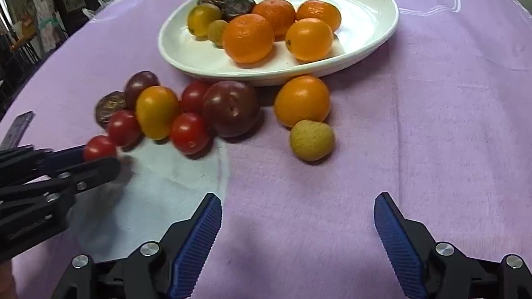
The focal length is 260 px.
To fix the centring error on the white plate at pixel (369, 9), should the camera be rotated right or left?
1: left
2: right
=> 2
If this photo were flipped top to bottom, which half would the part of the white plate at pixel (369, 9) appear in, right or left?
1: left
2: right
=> 2
